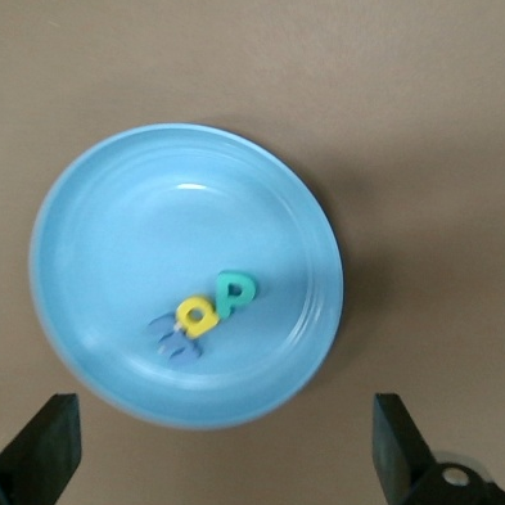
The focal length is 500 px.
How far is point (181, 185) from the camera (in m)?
0.313
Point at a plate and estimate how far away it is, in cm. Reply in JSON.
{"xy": [103, 224], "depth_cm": 32.4}
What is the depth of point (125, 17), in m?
0.300
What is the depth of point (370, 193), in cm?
30.4
